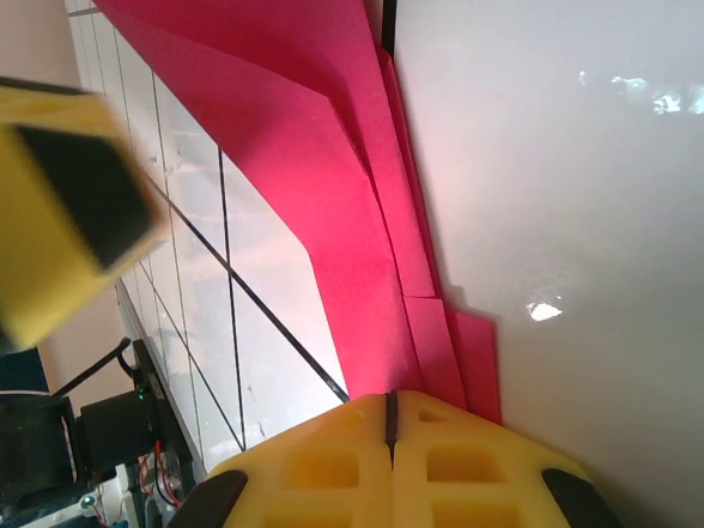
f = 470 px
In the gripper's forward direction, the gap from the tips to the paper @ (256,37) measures 3.9 cm.
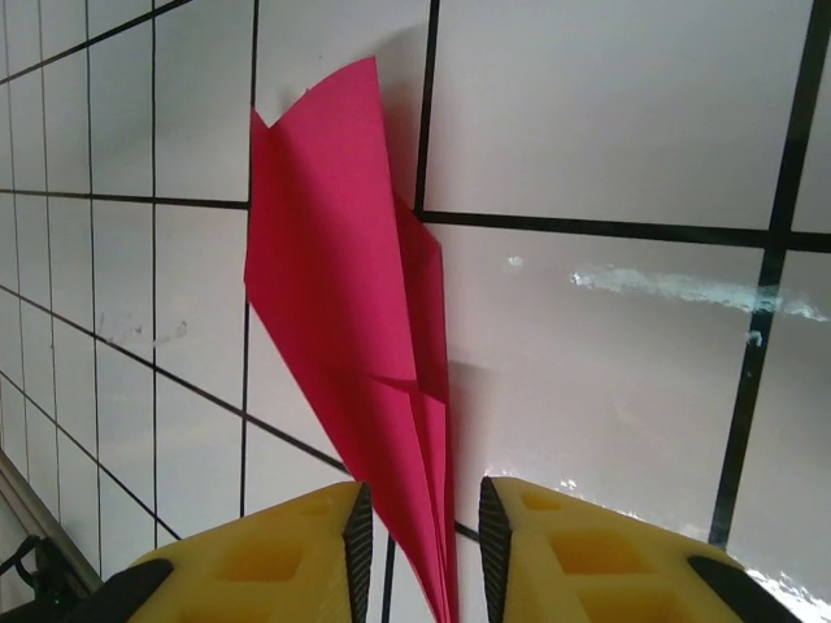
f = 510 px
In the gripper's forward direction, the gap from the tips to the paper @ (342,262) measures 9.6 cm.
